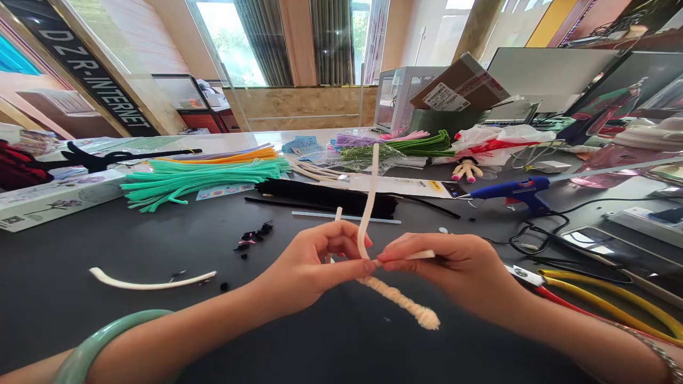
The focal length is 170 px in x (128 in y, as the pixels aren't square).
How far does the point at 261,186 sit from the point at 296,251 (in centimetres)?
31.9

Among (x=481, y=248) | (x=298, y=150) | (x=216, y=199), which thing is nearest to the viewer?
(x=481, y=248)

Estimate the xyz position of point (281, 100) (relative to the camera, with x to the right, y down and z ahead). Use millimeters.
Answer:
(-737, -1529, 2091)

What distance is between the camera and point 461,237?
0.13 meters

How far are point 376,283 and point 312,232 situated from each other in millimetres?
78

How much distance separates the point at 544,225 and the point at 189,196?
0.72m

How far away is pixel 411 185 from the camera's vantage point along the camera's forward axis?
0.39 metres

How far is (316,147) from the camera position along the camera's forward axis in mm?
704

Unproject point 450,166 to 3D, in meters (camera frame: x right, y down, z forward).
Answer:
(0.342, -0.110, 0.521)

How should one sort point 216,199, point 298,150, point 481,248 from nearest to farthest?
point 481,248 → point 216,199 → point 298,150

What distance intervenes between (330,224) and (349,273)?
5.6 cm

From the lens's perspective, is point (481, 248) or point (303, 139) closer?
point (481, 248)

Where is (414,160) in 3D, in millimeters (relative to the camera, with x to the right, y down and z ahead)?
(211, -122, 479)

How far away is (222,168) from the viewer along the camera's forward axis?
44.1cm

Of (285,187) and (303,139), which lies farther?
(303,139)

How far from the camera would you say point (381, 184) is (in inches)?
15.37

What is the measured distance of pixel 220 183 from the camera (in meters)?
0.42

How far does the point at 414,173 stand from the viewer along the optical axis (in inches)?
18.78

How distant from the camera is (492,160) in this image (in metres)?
0.47

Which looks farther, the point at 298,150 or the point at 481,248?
the point at 298,150

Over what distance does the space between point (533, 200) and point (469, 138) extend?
0.961ft

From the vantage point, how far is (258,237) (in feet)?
0.91

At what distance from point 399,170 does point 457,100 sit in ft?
1.22
